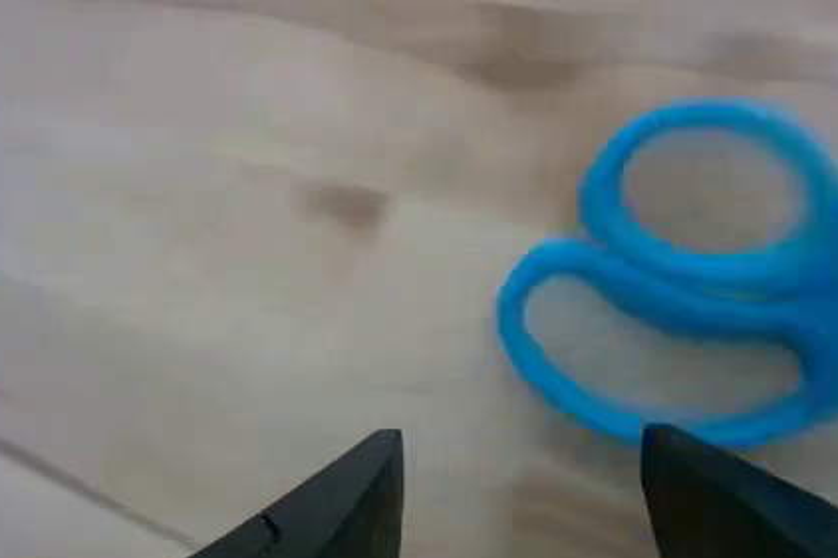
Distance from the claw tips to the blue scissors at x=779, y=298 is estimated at 5.0 centimeters.
